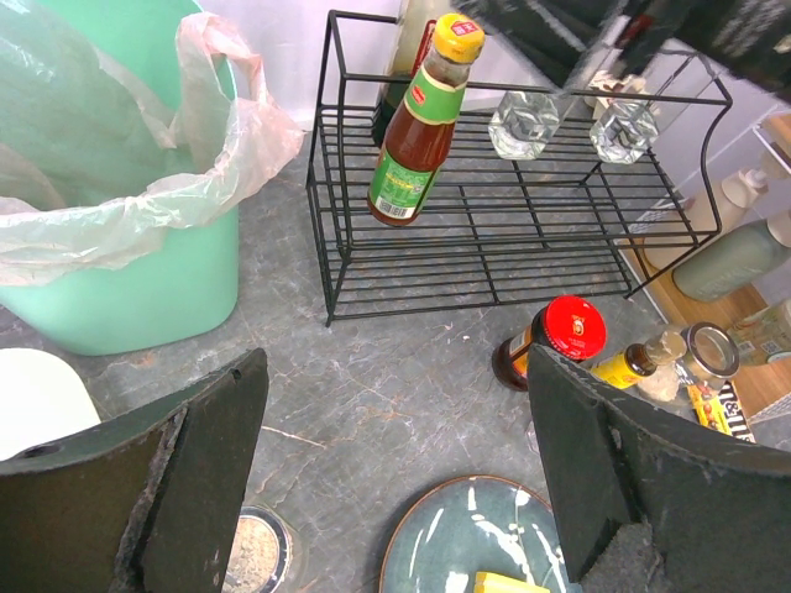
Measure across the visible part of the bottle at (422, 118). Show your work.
Actual size ~ 4.3 cm
Endpoints: (397, 110), (452, 128)
Size in the image = sqrt((452 - 397)**2 + (128 - 110)**2) = 58 px
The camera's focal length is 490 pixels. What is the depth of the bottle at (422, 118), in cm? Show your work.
Depth = focal length * actual size / size in the image = 490 * 4.3 / 58 = 36.3 cm
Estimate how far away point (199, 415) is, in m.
0.099
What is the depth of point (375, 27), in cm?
61.5
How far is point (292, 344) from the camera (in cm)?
53.4
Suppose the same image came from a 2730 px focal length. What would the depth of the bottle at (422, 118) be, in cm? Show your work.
Depth = focal length * actual size / size in the image = 2730 * 4.3 / 58 = 202.4 cm
